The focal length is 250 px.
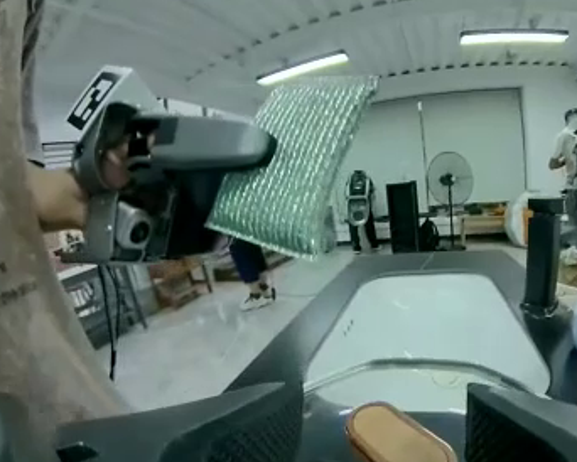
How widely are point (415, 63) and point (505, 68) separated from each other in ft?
4.778

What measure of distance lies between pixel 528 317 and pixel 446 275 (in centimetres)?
26.2

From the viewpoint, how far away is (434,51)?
2741 millimetres

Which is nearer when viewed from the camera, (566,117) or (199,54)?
(566,117)

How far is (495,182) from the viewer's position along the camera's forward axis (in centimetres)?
315.8

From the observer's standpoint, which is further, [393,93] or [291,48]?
[393,93]

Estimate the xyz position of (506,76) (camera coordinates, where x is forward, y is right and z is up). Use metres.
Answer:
(2.665, 3.079, 2.581)

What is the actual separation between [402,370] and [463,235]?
3760 mm

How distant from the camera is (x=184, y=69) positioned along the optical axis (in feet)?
10.283

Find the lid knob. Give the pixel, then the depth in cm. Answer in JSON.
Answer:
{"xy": [402, 454], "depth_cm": 9.2}

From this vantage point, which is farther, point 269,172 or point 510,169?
point 510,169

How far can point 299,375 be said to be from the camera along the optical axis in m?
0.299

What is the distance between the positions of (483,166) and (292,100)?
4424mm

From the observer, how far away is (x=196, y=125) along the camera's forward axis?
168 mm

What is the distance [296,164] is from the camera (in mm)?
160

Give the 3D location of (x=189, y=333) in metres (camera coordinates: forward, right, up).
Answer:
(2.380, -0.973, -0.924)

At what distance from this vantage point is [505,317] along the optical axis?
272mm

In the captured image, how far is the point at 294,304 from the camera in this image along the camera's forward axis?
2.488 m
